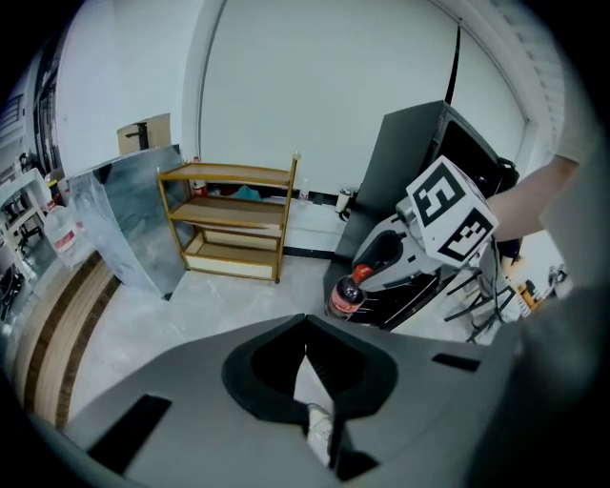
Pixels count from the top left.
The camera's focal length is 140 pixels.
<question>Report the depth value at the fridge seen at (410, 161).
A: 67 cm B: 32 cm</question>
<answer>B: 32 cm</answer>
<question>Report the depth value at the bottle seen at (347, 296).
A: 12 cm B: 23 cm</question>
<answer>B: 23 cm</answer>
<question>Report the depth value at pixel (173, 285).
A: 42 cm B: 75 cm</question>
<answer>B: 75 cm</answer>
<question>Report the depth value at pixel (397, 177).
A: 38 cm B: 19 cm</question>
<answer>A: 38 cm</answer>
<question>Report the depth value at pixel (352, 174).
A: 48 cm B: 102 cm C: 11 cm D: 23 cm</question>
<answer>B: 102 cm</answer>
<question>Report the depth value at pixel (220, 235).
A: 154 cm B: 74 cm C: 221 cm D: 107 cm</question>
<answer>D: 107 cm</answer>
<question>please estimate depth for pixel (231, 248)
A: 68 cm B: 112 cm</question>
<answer>B: 112 cm</answer>
<question>Is pixel (183, 306) further away from the camera than pixel (408, 133)?
A: Yes B: No</question>
<answer>A: Yes</answer>
